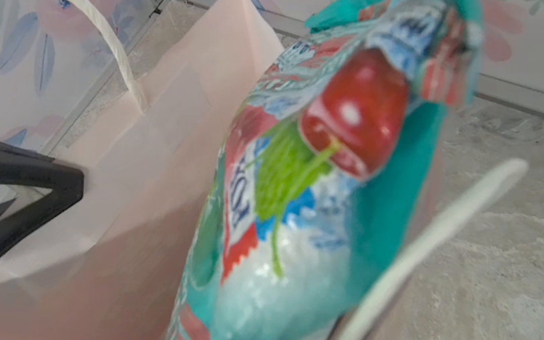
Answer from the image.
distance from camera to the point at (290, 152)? ~0.082m.
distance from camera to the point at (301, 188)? ~0.079m.
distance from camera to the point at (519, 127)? ~0.466m.
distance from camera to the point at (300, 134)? ~0.083m.
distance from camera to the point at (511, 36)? ~0.467m.
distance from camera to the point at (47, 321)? ~0.239m.
